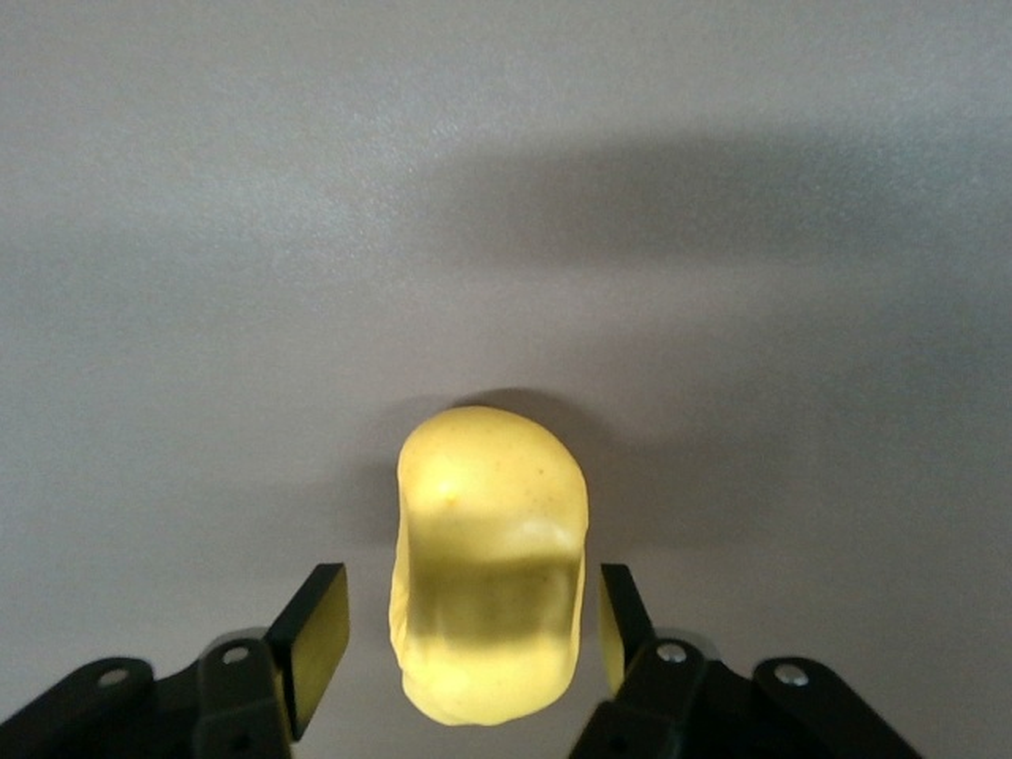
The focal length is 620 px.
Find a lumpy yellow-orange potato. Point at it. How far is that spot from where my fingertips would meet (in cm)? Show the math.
Where the fingertips would meet: at (472, 618), depth ~ 16.4 cm
Lumpy yellow-orange potato: at (486, 593), depth ~ 14.7 cm
Forward = object depth - fingertip depth = 14.7 - 16.4 = -1.7 cm
Right of the fingertips ~ 0.4 cm
Down from the fingertips ~ -1.2 cm
Distance = sqrt(forward**2 + right**2 + down**2) = sqrt((-1.7)**2 + 0.4**2 + (-1.2)**2) = 2.1 cm
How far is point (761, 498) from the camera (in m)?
0.179
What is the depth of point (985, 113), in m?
0.146
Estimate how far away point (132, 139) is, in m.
0.163
